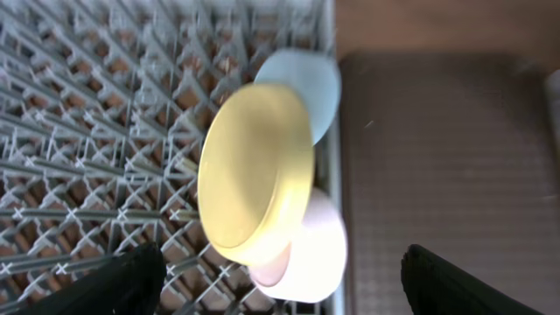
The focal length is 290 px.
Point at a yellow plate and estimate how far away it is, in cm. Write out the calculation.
Position in the image: (255, 171)
Edges: (241, 264), (269, 84)
Apparent size = sqrt((269 - 241)^2 + (264 - 84)^2) = 182 px
Physical size: about 16.2 cm
Distance from the camera = focal length * physical size / apparent size = 290 * 16.2 / 182 = 25.8 cm
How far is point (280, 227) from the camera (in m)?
0.220
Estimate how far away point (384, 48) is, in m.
0.427
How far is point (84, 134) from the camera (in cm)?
37.7
